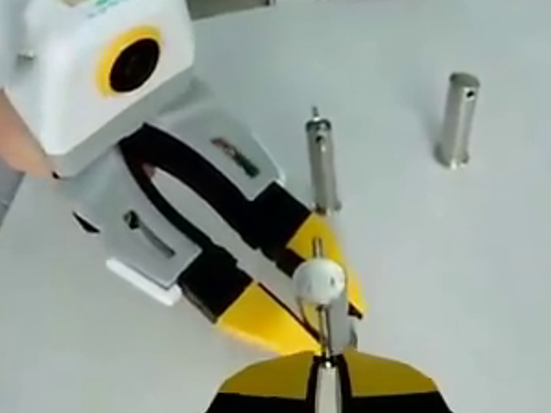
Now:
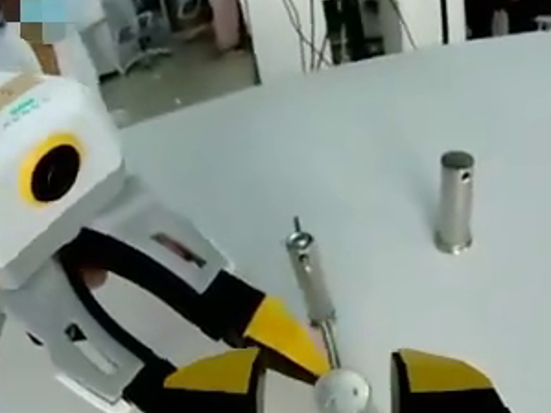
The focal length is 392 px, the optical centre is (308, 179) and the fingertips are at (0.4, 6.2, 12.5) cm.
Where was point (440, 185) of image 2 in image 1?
[445, 101]
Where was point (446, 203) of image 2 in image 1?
[450, 118]
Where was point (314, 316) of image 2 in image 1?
[320, 201]
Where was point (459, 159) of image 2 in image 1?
[466, 79]
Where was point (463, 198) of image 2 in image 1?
[465, 115]
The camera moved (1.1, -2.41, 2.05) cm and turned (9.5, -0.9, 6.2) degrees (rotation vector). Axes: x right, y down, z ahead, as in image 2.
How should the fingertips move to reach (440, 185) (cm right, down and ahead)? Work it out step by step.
In image 1: (445, 101)
Lens distortion: too large to triangulate
Depth by eye ~ 21.9 cm
Right of the camera ~ 7.7 cm
Down from the camera ~ 0.3 cm
Offset = (right, down, depth) - fingertips = (7.7, 0.3, 21.9) - (0.4, 6.2, 12.5) = (7.3, -5.9, 9.4) cm
Between the fingers? no
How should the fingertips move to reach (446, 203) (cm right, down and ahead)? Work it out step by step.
In image 1: (450, 118)
Lens distortion: too large to triangulate
Depth by eye ~ 22.0 cm
Right of the camera ~ 8.1 cm
Down from the camera ~ 1.4 cm
Offset = (right, down, depth) - fingertips = (8.1, 1.4, 22.0) - (0.4, 6.2, 12.5) = (7.7, -4.8, 9.5) cm
Between the fingers? no
